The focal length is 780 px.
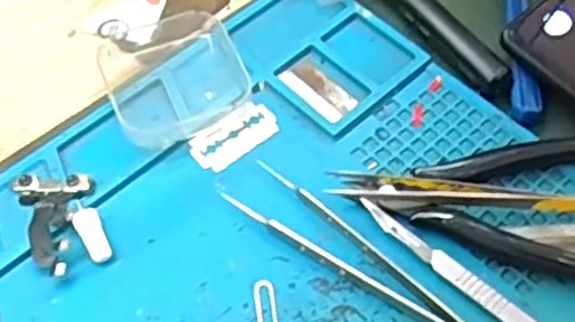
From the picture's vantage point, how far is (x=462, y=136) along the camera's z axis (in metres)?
0.367

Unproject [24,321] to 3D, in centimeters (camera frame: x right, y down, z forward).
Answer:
(-10.6, 6.5, 31.9)

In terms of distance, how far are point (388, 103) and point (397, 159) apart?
3.3cm

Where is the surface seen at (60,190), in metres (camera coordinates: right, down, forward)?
(-0.098, 0.013, 0.346)

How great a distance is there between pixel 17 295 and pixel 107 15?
16.2cm

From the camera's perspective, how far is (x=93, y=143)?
0.362 meters

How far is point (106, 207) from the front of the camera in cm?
34.7

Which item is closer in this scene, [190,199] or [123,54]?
[190,199]

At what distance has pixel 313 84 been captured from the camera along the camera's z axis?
0.386 metres

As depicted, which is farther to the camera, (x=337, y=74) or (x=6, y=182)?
(x=337, y=74)

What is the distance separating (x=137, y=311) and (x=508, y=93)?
0.201m

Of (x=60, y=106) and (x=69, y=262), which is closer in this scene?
(x=69, y=262)

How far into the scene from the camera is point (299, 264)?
0.331 metres

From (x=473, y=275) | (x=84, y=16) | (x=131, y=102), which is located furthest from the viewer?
(x=84, y=16)

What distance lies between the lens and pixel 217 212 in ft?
1.134

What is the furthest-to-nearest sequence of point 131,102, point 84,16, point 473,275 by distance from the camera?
point 84,16
point 131,102
point 473,275

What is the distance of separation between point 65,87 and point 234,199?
0.113 m

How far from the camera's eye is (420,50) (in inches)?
15.39

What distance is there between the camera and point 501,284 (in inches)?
12.72

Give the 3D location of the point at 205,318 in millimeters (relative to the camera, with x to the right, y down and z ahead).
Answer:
(-33, 64, 319)

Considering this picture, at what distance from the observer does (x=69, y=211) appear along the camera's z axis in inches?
13.34

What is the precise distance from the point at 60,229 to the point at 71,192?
0.018 m

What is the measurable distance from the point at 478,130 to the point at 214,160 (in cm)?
12.5
